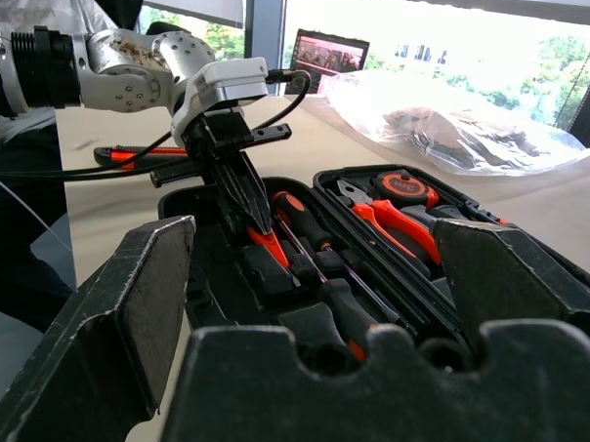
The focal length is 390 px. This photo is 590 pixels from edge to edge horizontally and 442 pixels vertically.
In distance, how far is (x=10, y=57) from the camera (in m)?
0.273

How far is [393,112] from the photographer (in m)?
0.585

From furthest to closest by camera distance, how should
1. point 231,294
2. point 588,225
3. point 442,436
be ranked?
point 588,225, point 231,294, point 442,436

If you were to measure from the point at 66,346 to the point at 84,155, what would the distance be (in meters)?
0.440

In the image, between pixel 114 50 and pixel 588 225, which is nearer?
pixel 114 50

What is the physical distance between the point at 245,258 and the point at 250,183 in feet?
0.212

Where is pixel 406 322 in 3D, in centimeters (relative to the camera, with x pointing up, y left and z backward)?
(-6.5, -7.1, -24.8)

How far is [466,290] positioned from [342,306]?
16.5 cm

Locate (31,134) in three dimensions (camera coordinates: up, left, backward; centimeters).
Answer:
(21.0, 63.4, -90.8)

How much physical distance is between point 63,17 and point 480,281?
132.9cm

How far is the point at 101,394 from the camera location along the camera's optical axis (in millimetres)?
58

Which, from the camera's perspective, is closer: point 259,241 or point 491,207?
point 259,241

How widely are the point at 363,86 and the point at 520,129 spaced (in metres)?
0.255

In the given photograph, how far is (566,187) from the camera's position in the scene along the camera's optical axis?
527 mm

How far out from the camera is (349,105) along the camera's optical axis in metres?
0.640

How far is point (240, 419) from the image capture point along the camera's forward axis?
42mm

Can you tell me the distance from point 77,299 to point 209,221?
0.271 m

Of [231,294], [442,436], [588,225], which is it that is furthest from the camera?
[588,225]

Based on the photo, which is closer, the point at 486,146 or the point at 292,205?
the point at 292,205

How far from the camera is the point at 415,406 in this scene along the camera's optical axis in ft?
0.140

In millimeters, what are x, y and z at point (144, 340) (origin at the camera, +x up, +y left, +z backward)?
(-20, 25, -63)

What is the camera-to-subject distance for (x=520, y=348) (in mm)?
49

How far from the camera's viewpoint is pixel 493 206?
0.455m
